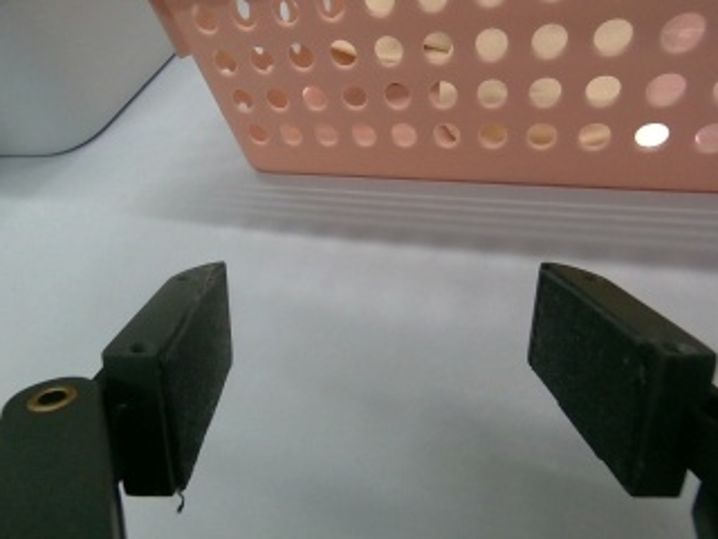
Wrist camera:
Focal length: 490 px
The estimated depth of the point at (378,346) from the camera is 14.4 cm.
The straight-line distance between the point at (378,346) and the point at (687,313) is 8.3 cm.
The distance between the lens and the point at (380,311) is 15.2 cm.
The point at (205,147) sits 23.7 cm from the camera.
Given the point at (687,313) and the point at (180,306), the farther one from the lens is the point at (687,313).
